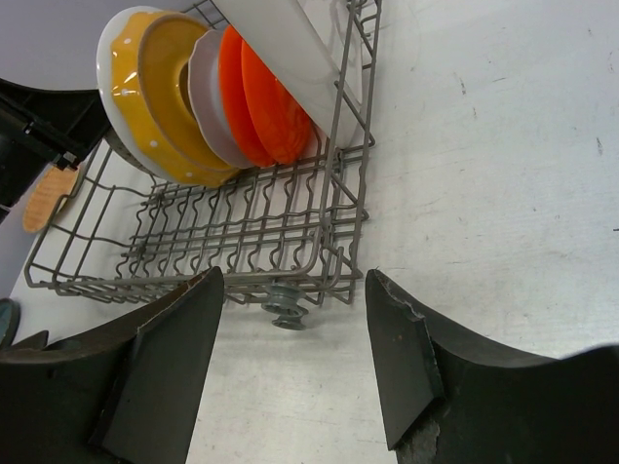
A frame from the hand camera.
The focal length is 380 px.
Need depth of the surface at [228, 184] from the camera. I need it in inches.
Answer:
19 in
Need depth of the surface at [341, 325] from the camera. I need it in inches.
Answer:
13 in
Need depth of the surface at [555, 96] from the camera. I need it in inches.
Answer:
12 in
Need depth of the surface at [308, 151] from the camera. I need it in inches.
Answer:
17 in
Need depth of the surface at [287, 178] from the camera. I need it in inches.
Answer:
17 in
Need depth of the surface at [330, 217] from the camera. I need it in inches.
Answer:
15 in
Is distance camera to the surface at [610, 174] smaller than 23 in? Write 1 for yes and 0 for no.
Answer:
1
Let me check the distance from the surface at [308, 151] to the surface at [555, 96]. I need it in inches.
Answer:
9 in
